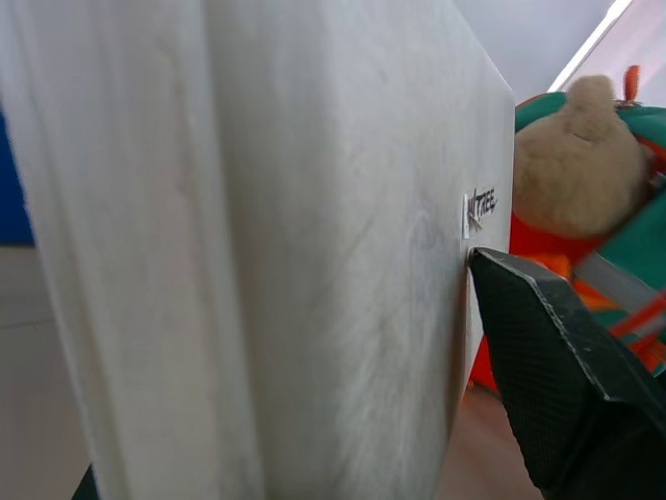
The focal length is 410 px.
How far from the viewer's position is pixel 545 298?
0.222 ft

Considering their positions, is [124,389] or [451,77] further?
[451,77]

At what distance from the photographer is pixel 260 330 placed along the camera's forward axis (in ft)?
0.16

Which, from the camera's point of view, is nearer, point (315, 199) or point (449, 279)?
point (315, 199)

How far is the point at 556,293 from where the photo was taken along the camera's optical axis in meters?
0.07

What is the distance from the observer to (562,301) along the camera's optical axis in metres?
0.07

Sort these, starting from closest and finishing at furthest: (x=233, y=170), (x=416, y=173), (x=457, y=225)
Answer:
(x=233, y=170), (x=416, y=173), (x=457, y=225)

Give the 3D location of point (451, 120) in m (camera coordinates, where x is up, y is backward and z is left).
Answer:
(0.027, -0.084, -0.024)

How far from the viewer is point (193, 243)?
0.150ft

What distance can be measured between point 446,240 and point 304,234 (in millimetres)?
45

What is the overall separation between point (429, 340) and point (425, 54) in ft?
0.17

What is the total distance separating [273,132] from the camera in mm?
46

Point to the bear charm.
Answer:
[582,173]

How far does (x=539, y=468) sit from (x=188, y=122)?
0.07 metres

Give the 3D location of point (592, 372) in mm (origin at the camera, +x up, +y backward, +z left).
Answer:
(-17, -57, -36)

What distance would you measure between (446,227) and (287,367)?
1.89 inches

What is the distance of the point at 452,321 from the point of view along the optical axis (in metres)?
0.09

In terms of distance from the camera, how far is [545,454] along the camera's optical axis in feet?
0.21
